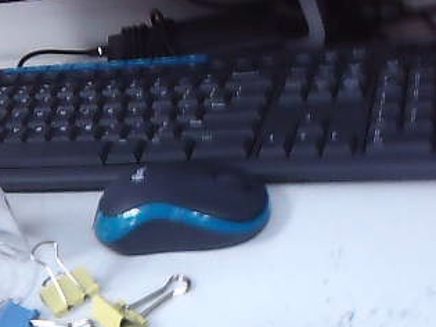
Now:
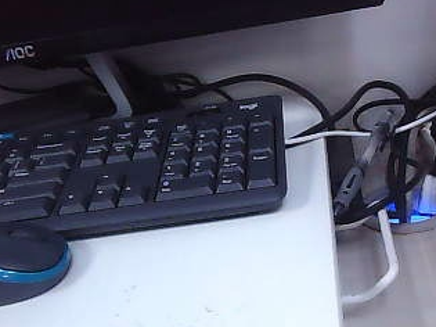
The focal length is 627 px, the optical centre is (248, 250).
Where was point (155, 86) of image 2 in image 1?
[354, 8]
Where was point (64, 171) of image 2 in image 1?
[262, 105]
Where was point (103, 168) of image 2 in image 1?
[304, 106]
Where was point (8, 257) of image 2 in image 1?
[214, 202]
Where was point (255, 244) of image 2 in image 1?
out of view
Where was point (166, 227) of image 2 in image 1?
[373, 182]
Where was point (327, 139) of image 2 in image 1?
out of view
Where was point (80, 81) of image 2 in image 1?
out of view
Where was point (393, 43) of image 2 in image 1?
out of view
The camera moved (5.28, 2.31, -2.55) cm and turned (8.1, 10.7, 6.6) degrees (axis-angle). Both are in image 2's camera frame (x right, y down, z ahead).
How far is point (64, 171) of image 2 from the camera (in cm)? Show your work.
In image 1: (262, 105)
Lens distortion: small
With the camera's turn undone = (262, 105) rotated by (-8.1, -10.7, -6.6) degrees = (133, 201)
Disparity in x = 133 - 64 = 69 px
Pixels from centre = 133 - 248 = -115 px
Depth = (focal length * move right - pixels from centre * move ahead) / disparity = (627 * 5.28 - (-115) * (-2.55)) / 69 = (3310.56 - 293.25) / 69 = 3017.31 / 69 = 43.7 cm
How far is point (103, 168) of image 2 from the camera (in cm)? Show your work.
In image 1: (304, 106)
Lens distortion: small
With the camera's turn undone = (304, 106) rotated by (-8.1, -10.7, -6.6) degrees = (175, 198)
Disparity in x = 175 - 103 = 72 px
Pixels from centre = 175 - 248 = -73 px
Depth = (focal length * move right - pixels from centre * move ahead) / disparity = (627 * 5.28 - (-73) * (-2.55)) / 72 = (3310.56 - 186.15) / 72 = 3124.41 / 72 = 43.4 cm
